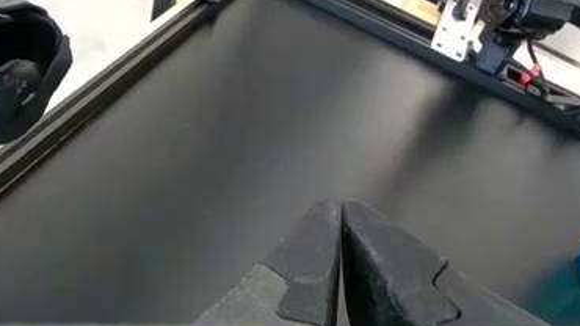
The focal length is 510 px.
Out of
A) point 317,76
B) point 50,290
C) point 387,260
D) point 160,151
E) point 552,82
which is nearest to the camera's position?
point 387,260

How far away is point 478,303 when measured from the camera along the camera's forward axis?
6.4 cm

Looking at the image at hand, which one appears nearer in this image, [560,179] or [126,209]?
[126,209]

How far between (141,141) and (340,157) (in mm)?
204

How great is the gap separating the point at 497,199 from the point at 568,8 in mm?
257

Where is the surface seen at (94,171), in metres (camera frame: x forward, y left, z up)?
(0.447, 0.171, -0.007)

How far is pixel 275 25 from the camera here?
67.3cm

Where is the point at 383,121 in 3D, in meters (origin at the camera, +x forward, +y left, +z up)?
(0.602, -0.111, 0.050)

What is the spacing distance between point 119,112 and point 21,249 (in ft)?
0.542

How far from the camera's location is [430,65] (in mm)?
713

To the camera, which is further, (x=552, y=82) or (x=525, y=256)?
(x=552, y=82)

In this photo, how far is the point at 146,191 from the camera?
17.61 inches

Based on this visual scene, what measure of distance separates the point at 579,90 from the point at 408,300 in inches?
31.76

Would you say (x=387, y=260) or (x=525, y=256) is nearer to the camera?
(x=387, y=260)

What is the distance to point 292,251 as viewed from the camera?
7.9 centimetres

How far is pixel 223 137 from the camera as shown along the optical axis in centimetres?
51.6

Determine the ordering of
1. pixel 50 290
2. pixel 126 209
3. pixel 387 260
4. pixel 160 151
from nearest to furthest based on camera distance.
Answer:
1. pixel 387 260
2. pixel 50 290
3. pixel 126 209
4. pixel 160 151

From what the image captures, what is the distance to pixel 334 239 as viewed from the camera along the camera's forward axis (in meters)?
0.084

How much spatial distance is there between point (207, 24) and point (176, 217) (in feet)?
0.956

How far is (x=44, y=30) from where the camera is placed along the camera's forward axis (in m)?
0.127

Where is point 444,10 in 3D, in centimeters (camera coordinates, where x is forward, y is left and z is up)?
(79.8, -24.8, 24.5)

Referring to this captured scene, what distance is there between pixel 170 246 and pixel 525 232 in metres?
0.375

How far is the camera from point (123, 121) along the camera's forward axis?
0.491 metres
